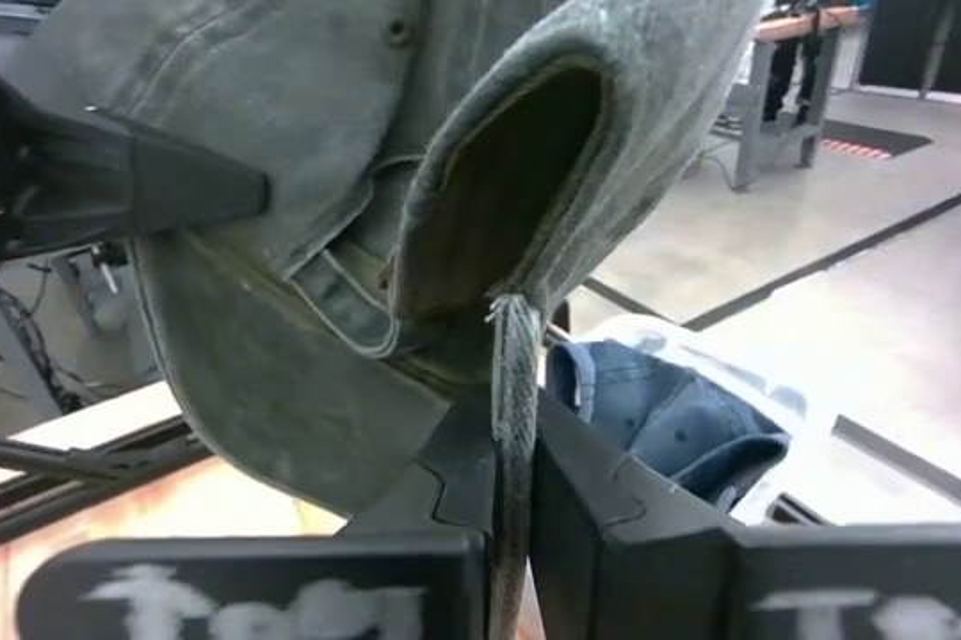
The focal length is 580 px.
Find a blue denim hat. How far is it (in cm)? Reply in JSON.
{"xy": [668, 416], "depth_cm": 42.7}
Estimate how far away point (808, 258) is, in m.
2.564
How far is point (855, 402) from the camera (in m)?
1.788
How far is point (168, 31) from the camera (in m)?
0.151
